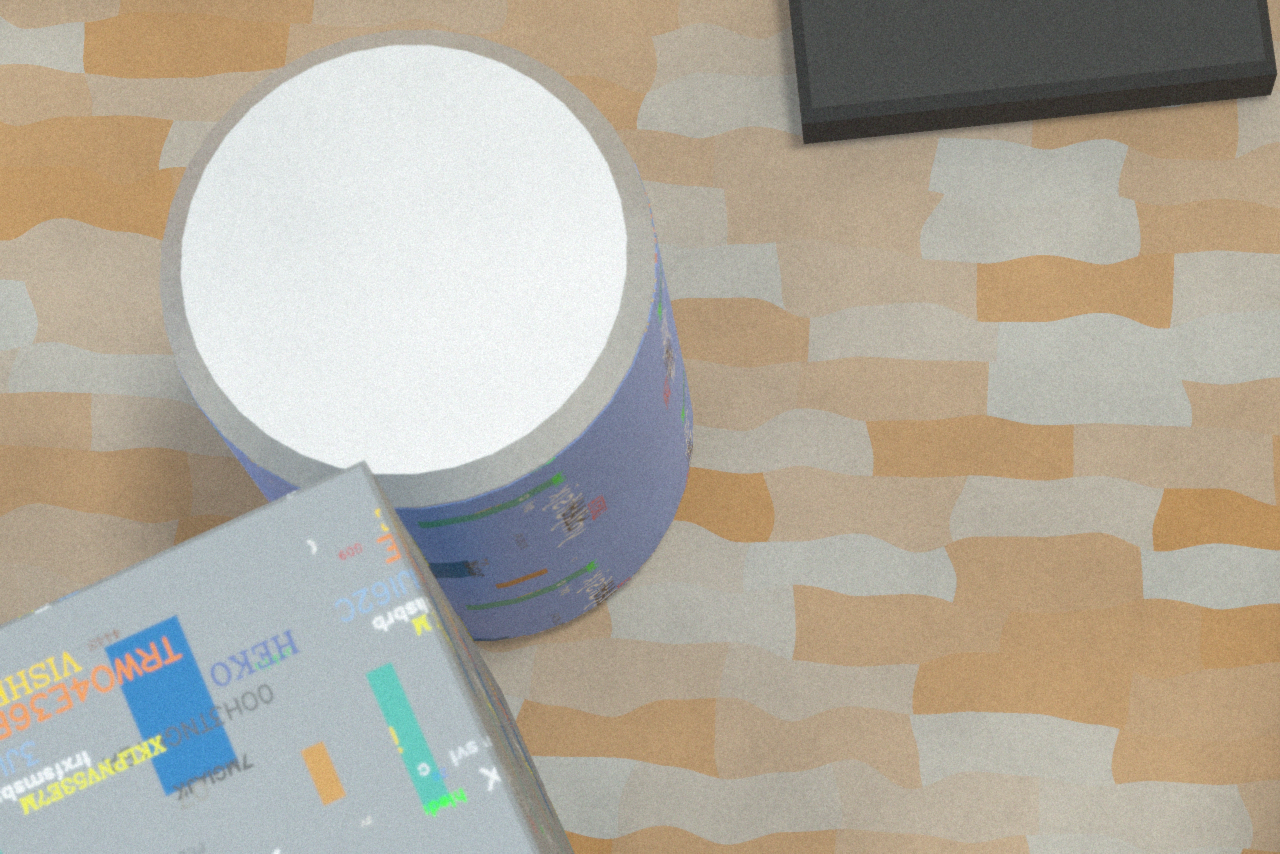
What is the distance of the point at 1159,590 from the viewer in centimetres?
61.7

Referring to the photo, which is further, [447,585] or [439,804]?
[447,585]

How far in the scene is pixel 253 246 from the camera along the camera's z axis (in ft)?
1.731

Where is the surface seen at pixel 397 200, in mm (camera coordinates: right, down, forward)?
(-36, -33, 528)

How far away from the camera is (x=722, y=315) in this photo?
635mm

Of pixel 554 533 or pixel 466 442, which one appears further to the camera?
pixel 554 533

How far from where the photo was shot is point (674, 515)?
620 mm

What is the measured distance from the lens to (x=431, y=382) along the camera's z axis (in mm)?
520

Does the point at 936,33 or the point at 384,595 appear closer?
the point at 384,595

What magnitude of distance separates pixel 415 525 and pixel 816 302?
0.415 feet

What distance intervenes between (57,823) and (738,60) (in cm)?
24.6

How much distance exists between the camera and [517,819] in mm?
446

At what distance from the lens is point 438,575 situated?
0.566m

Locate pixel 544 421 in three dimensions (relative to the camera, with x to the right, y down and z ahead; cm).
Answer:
(-1.4, -0.1, 51.8)

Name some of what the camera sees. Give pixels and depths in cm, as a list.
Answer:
- can (440, 314): 52.3 cm

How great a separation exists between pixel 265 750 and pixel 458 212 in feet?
0.352

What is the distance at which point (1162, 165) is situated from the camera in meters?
0.636

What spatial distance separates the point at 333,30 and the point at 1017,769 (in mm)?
183
